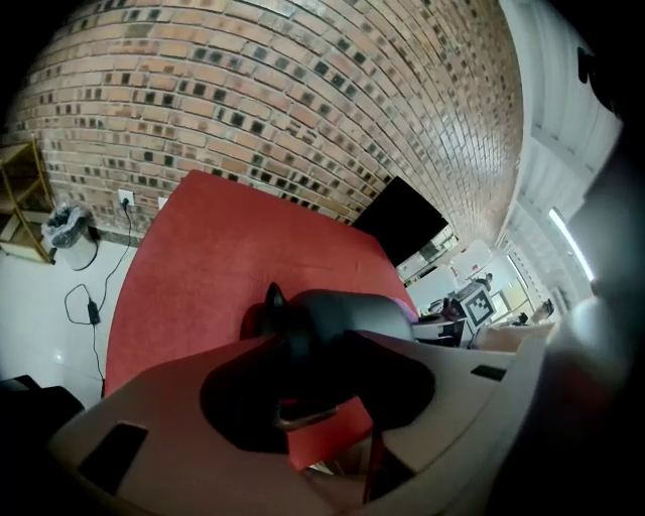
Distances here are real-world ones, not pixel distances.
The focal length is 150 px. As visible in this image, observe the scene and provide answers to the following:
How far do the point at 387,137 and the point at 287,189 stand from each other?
0.55 meters

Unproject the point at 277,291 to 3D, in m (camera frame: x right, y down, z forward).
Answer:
(-0.039, 0.038, 0.141)

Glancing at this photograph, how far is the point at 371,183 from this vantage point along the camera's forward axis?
0.79 metres

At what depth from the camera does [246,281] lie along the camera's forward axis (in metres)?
0.24

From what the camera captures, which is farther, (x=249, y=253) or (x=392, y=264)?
(x=392, y=264)

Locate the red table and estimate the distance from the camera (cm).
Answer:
(222, 242), 25.3 cm

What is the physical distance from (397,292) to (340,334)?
529 millimetres

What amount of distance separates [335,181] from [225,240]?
637 mm

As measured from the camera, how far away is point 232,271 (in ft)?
0.77

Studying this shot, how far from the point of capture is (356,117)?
0.49 meters

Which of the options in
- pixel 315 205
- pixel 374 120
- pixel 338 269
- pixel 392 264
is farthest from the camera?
pixel 315 205

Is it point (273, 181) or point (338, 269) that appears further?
point (273, 181)

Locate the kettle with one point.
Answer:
(347, 312)

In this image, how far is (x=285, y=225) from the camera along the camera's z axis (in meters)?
0.39

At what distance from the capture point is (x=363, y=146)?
23.90 inches

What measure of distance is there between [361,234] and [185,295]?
0.64 meters

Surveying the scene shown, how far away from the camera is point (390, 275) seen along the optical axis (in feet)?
1.93

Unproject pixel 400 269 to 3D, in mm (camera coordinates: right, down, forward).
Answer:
(439, 90, 749)

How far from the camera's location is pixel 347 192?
806 mm
